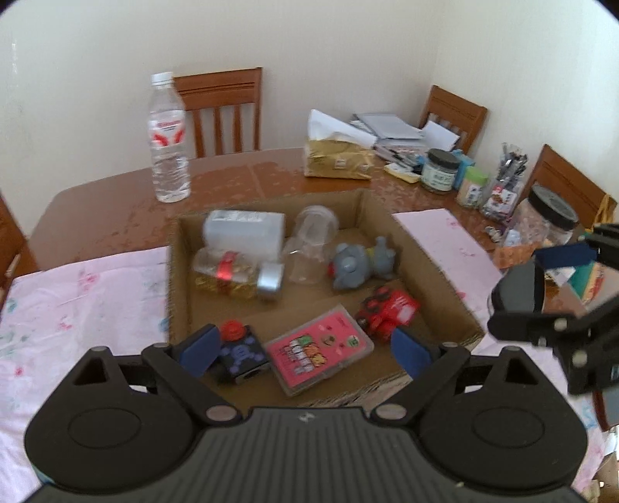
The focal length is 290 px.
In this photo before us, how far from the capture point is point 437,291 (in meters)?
0.265

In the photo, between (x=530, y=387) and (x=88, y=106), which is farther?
(x=88, y=106)

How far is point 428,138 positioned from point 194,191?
1.199m

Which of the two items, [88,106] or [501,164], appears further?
[88,106]

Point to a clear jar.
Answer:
[313,244]

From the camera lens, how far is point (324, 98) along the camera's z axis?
3.913 feet

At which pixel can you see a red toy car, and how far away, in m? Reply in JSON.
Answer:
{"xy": [387, 313], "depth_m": 0.260}

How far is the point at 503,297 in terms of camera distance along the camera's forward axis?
13.4 centimetres

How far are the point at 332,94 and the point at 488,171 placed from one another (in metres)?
0.804

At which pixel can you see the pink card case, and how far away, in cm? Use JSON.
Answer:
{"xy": [321, 352], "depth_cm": 24.6}

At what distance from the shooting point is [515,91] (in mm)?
806

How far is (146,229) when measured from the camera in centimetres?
39.5

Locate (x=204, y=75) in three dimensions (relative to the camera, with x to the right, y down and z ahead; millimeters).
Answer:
(-397, -720, 910)

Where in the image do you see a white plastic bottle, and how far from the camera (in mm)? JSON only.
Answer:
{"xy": [244, 232], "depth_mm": 294}

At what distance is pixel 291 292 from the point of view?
0.314 m

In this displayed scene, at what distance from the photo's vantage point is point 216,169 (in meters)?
0.544

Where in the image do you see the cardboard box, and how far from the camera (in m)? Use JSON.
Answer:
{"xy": [422, 252], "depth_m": 0.281}

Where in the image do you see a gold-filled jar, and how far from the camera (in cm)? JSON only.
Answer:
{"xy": [232, 275], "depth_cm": 27.3}

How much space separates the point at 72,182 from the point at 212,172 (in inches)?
39.36

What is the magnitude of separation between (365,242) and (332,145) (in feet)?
0.774

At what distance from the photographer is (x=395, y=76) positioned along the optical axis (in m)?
1.199

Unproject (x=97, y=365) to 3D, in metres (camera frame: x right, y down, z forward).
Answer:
(-0.071, 0.036, 0.074)

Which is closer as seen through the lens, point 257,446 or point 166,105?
point 257,446
